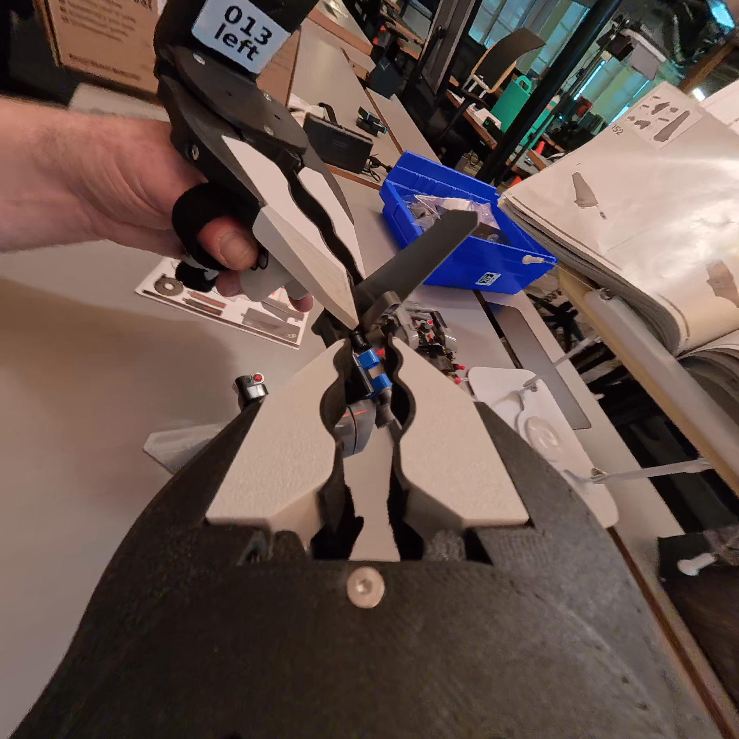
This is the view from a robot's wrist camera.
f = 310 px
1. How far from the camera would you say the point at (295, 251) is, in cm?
14.1
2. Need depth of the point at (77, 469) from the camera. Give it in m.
0.196
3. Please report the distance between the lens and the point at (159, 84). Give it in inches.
5.5
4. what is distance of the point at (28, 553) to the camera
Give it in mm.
168
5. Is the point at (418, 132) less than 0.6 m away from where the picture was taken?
nope
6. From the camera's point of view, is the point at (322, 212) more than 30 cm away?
nope
